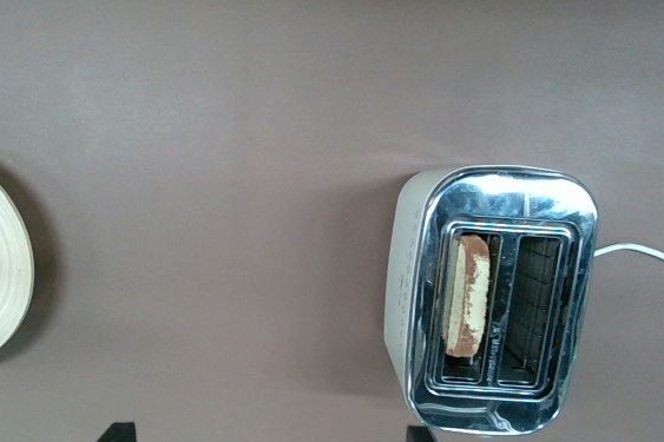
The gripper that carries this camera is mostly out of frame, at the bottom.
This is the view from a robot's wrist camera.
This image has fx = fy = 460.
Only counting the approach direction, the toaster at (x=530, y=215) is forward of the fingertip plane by 0.230 metres.
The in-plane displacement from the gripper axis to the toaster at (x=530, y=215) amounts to 0.203 metres right and 0.080 metres up.
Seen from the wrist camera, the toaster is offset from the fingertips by 0.203 metres right.
